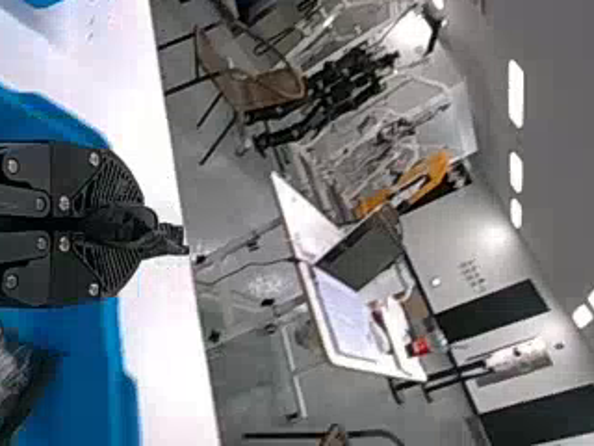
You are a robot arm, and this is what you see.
1. Which has the lower depth value, the surface at column 420, row 95 or the surface at column 43, row 147?
It looks like the surface at column 43, row 147 is nearer.
2. Determine the distance from the surface at column 43, row 147 to the surface at column 502, row 242.
Close to 8.94m.
3. What's farther from the viewpoint: the surface at column 151, row 337 or the surface at column 502, row 242?
The surface at column 502, row 242 is deeper.
4. The surface at column 561, row 387 vs the surface at column 56, row 262: is the first one nearer the camera? Reply YES or NO.
NO
5. How far apart, point to point, are the surface at column 151, row 337 and the surface at column 266, row 290?
About 2.25m.
6. Please tell me the depth of the surface at column 266, row 290 as seen from the camera.
Depth: 2.61m.
7. Tell me the distance between the surface at column 56, row 262 and the surface at column 561, row 387.
My estimate is 9.65m.
